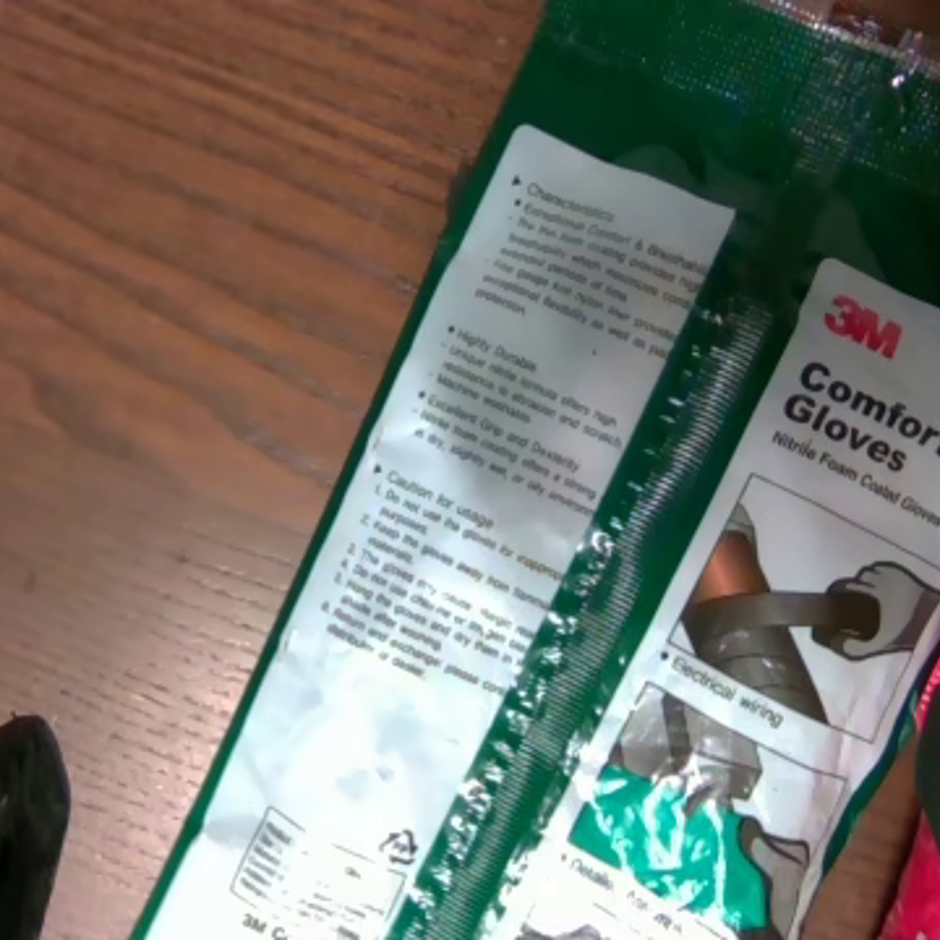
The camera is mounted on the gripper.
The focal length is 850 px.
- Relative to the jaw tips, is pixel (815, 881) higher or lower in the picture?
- lower
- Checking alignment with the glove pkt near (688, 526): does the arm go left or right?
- right
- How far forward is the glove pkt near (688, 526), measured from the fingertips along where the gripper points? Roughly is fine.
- 0.08 meters
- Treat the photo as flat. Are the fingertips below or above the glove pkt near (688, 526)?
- below
